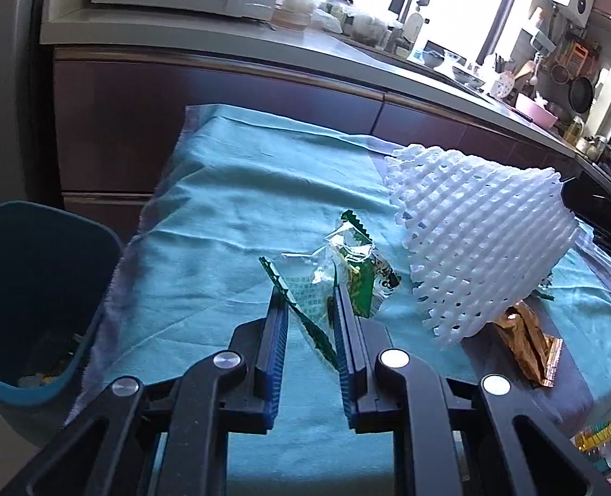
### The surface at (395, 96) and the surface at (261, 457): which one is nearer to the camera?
surface at (261, 457)

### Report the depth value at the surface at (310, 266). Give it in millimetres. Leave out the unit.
121

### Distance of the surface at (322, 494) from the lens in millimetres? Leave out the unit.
138

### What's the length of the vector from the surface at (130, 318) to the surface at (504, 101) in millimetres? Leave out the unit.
1828

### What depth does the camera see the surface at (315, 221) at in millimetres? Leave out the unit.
304

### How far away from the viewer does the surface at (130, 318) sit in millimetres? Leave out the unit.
180

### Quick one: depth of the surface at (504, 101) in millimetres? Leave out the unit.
1387

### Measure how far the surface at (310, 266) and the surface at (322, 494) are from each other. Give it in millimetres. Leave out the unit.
122

